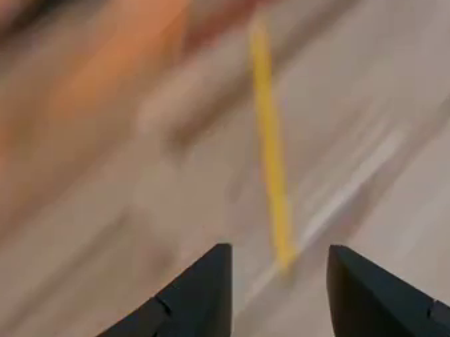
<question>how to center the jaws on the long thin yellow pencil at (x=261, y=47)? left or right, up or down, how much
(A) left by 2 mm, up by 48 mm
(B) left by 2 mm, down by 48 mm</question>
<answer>(A)</answer>
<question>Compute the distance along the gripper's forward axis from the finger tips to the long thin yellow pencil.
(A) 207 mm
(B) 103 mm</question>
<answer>(A)</answer>
